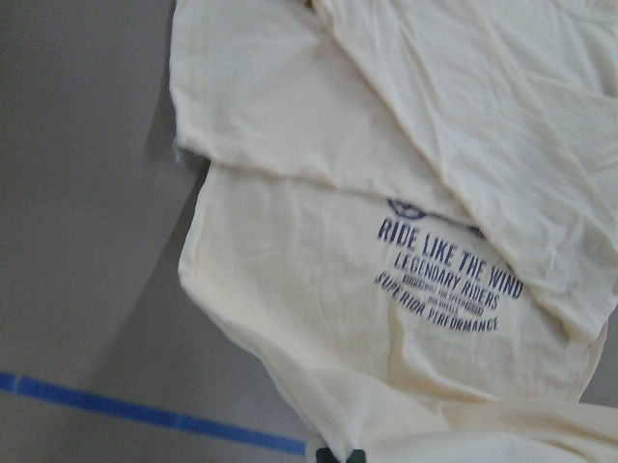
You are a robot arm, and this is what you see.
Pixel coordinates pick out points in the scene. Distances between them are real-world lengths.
Input: How far are pixel (190,346) and pixel (511,202) from each other?
Output: 28.1cm
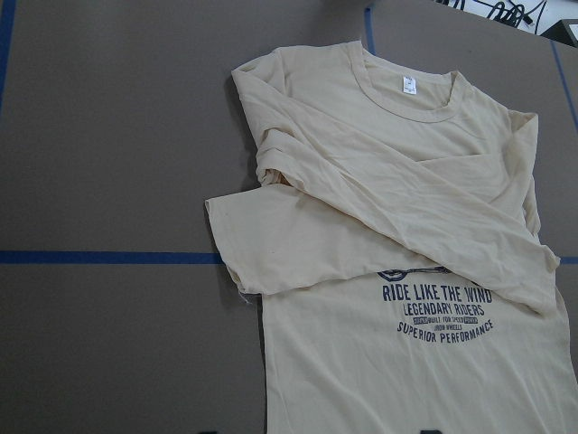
Input: How far are pixel (573,385) and pixel (454,364) from each other?
Output: 18.6cm
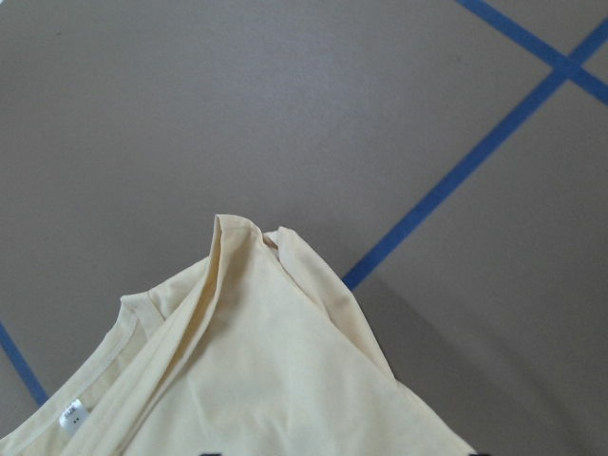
Input: How far are pixel (562,72) and pixel (133,109) from each other?
Output: 29.0cm
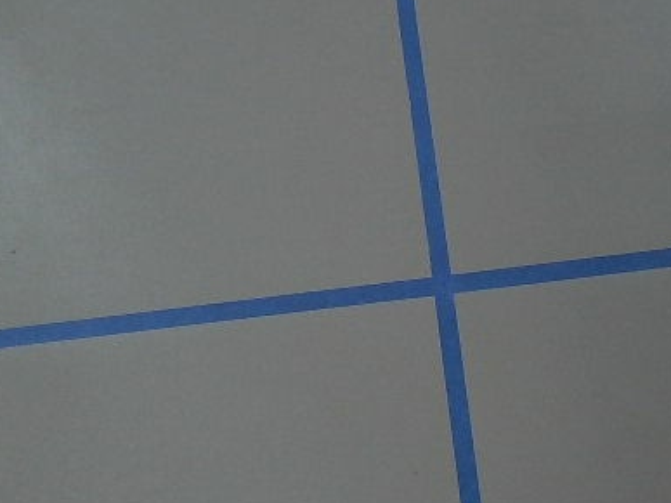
Input: How far are pixel (619,7) and pixel (462,35) from each other?
Output: 8.8cm
